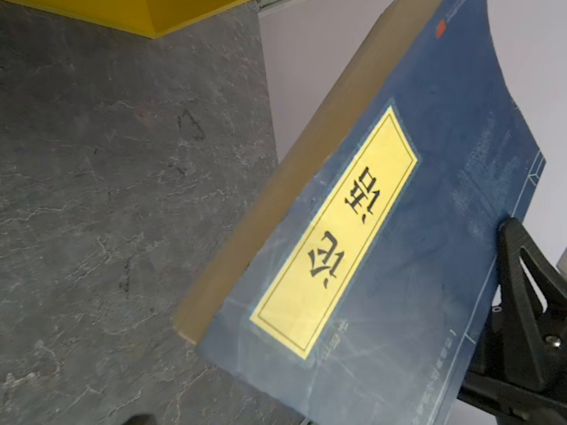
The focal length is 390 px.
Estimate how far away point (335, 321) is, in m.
0.146
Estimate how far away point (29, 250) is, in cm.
27.9
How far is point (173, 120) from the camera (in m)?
0.451
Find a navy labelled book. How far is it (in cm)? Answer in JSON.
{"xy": [336, 307], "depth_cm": 14.7}
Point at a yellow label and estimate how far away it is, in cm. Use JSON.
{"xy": [293, 312], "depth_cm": 13.5}
